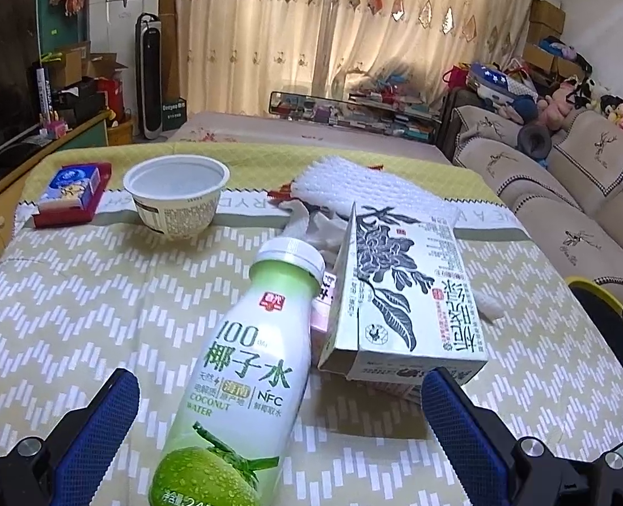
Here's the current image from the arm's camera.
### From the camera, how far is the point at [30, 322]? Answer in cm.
18.9 centimeters

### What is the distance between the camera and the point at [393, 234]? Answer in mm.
209 millimeters

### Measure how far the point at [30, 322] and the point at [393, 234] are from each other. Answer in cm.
26.1 centimeters

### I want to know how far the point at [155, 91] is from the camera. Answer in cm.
199.4 centimeters

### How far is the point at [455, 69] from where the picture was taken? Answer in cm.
224.8 centimeters

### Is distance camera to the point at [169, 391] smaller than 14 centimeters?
no

